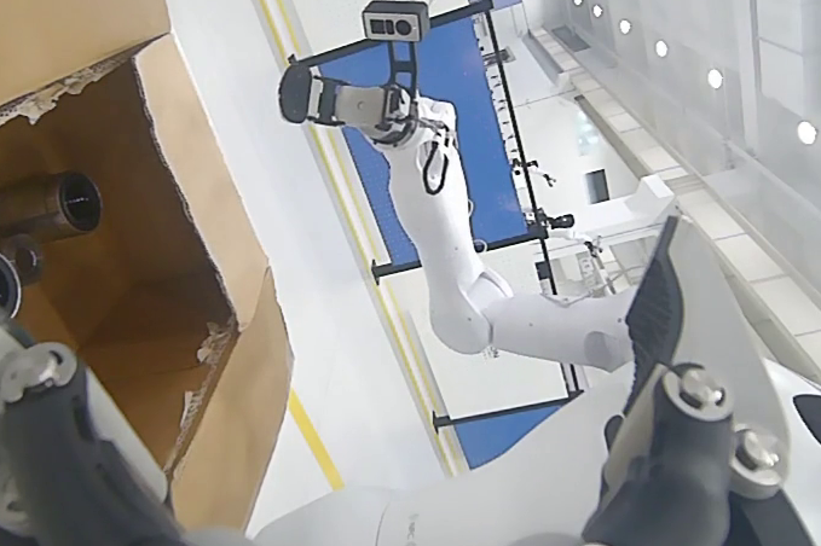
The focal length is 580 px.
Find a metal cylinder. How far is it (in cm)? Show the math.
Position in the image: (46, 207)
Edges: (37, 176), (45, 239)
Size in the image = √((45 - 37)² + (239 - 176)²) = 64 px
True size ≈ 4.8 cm
Distance = focal length · true size / size in the image = 580 · 4.8 / 64 = 43.5 cm
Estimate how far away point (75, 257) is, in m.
0.518
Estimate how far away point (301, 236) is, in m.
2.834
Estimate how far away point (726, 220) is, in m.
6.650
